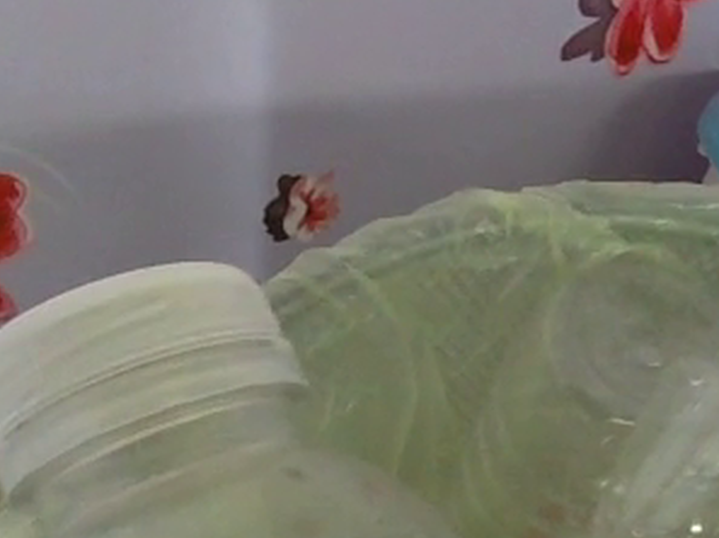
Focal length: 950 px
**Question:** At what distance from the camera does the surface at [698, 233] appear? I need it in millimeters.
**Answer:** 208mm

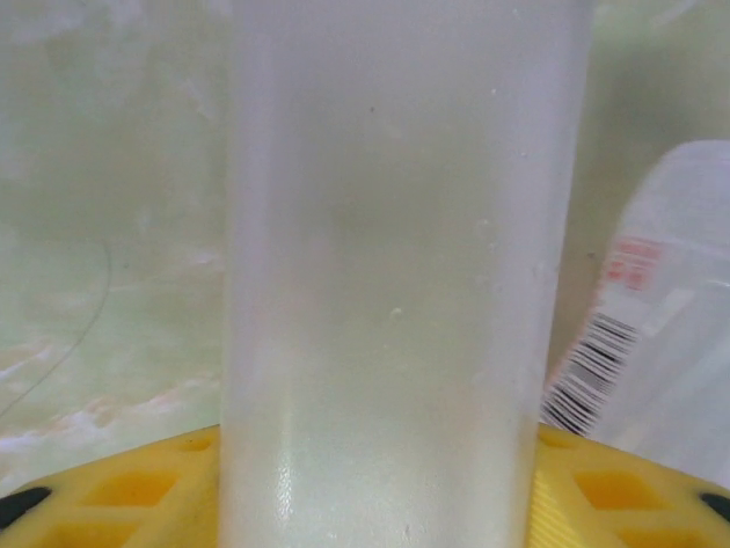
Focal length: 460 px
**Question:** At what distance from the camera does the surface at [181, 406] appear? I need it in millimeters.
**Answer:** 152mm

